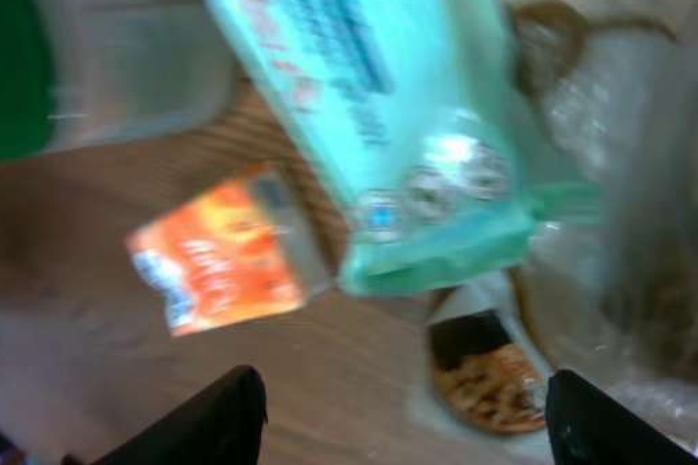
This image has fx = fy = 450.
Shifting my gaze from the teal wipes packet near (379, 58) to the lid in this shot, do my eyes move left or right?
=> left
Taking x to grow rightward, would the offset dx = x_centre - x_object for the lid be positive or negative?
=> positive
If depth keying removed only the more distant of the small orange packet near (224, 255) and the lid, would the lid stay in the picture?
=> yes
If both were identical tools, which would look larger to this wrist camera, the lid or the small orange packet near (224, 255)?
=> the lid
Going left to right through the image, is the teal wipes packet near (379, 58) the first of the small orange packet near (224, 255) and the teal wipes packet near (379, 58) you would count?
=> no
